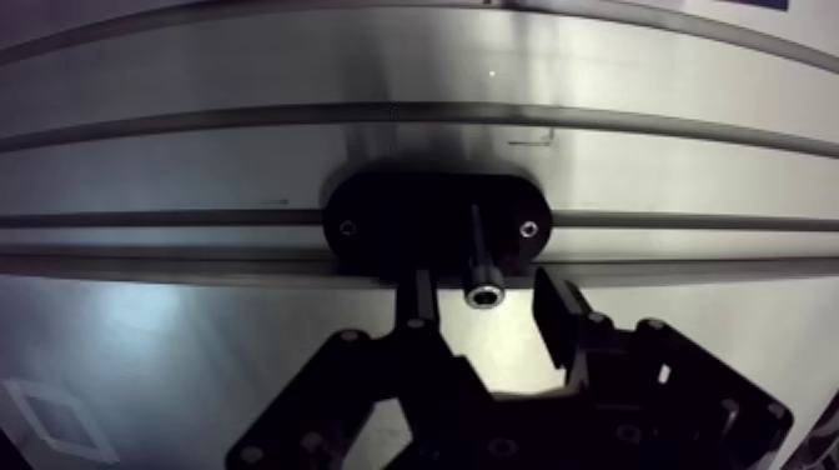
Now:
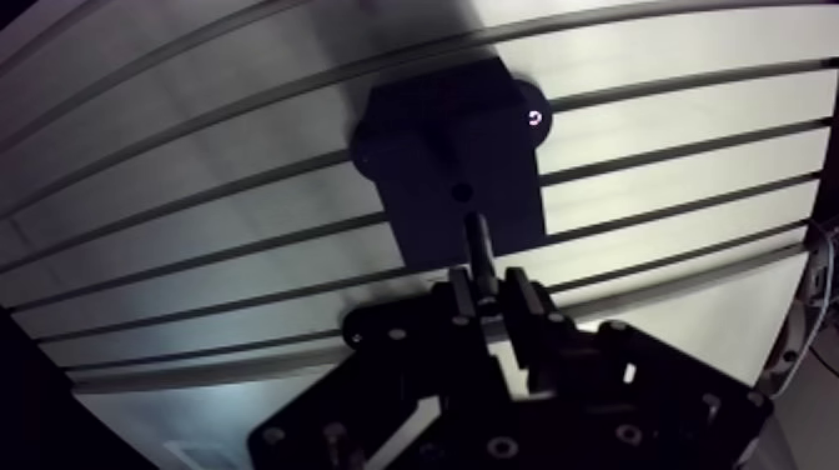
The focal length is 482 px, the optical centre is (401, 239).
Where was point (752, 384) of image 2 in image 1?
[794, 447]
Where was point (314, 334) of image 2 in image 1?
[281, 213]
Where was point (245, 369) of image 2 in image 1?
[144, 264]
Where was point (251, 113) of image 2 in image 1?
out of view
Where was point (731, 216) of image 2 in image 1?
out of view
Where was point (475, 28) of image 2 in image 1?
out of view
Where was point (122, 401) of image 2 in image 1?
out of view
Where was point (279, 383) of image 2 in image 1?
[192, 296]
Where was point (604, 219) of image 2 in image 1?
[754, 124]
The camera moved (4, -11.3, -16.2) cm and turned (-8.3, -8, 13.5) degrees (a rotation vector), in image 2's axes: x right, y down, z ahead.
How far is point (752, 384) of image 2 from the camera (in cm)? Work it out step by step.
Match in image 1: (794, 447)
Lens distortion: too large to triangulate
Depth ~ 44.2 cm
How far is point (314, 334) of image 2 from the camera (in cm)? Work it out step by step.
Match in image 1: (281, 213)
Lens distortion: small
Without the rotation = (281, 213) rotated by (8.3, 8, -13.5) degrees = (338, 165)
Shift in y = 165 - 334 = -169 px
Pixels from centre = 165 - 239 = -74 px
Depth = (focal length * move down - pixels from centre * move ahead) / shift = (482 * (-11.3) - (-74) * (-16.2)) / (-169) = (-5446.6 - 1198.8) / (-169) = -6645.4 / (-169) = 39.3 cm
